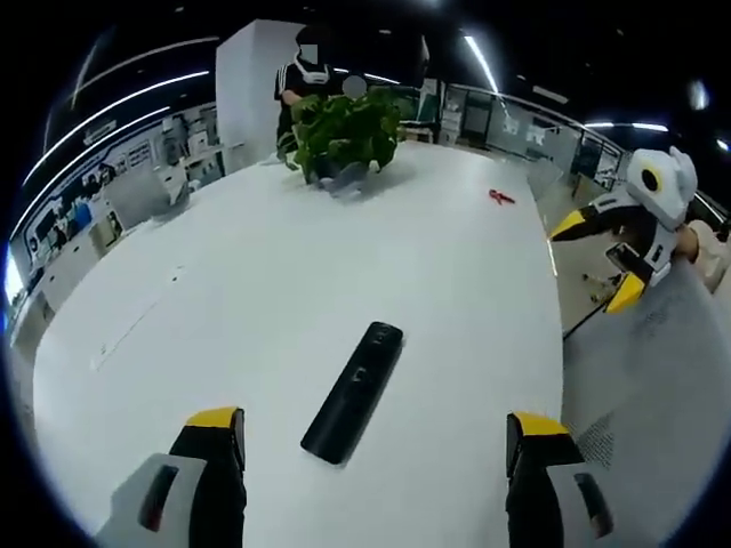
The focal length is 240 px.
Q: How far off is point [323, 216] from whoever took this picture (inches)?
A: About 18.0 in.
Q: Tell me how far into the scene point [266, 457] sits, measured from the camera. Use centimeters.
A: About 15.7 cm.
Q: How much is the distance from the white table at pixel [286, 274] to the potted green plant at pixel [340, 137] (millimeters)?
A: About 407 mm.
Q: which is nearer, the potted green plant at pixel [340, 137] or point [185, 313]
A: Point [185, 313].
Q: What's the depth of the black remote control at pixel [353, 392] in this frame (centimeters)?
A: About 19.7 cm.
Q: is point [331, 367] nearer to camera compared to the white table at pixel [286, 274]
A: Yes.
